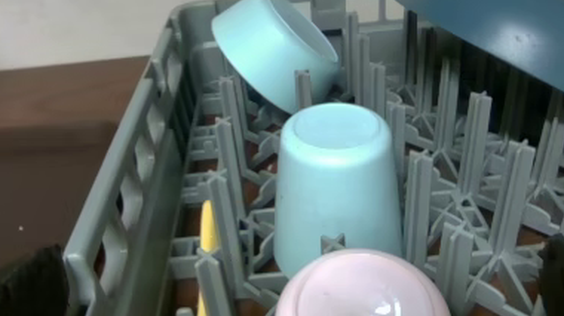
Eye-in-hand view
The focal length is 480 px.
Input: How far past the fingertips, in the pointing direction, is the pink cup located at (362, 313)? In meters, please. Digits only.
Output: 0.040
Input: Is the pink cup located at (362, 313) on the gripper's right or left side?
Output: right
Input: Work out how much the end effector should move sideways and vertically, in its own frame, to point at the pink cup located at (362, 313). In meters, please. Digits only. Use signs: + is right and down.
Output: (0.022, 0.052)
